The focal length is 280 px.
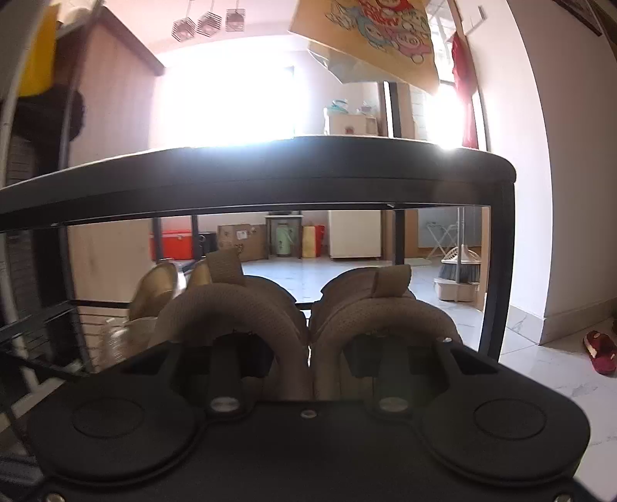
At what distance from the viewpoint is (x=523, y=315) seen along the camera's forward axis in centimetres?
79.1

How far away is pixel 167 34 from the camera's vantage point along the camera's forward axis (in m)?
1.684

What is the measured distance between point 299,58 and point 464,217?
114.00 inches

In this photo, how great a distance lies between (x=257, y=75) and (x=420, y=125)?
6.440ft

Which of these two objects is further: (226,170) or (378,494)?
(226,170)

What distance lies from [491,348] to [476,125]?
116.0cm

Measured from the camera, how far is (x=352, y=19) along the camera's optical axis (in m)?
0.336

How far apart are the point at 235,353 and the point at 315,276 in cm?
196.1

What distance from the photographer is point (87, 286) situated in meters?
0.616

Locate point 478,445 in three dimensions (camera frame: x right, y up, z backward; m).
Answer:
(0.032, -0.036, -0.039)

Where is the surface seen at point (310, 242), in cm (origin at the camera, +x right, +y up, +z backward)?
(1.5, 14.6, -286.1)

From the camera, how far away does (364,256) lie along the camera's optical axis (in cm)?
258.8

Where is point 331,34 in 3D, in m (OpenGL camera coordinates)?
(0.033, 0.330, -0.334)

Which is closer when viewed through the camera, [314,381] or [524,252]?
[314,381]

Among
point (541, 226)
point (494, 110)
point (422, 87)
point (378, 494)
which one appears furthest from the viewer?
point (494, 110)

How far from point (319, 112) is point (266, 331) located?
10.863ft

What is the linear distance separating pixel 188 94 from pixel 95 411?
3536mm

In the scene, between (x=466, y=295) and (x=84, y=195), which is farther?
(x=466, y=295)

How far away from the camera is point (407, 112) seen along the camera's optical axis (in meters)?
2.327

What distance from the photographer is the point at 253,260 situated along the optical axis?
8.907 ft

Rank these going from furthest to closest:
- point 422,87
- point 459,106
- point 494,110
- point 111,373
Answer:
point 459,106
point 494,110
point 422,87
point 111,373

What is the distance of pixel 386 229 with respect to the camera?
2.507 metres

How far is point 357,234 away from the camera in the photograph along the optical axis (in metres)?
2.579
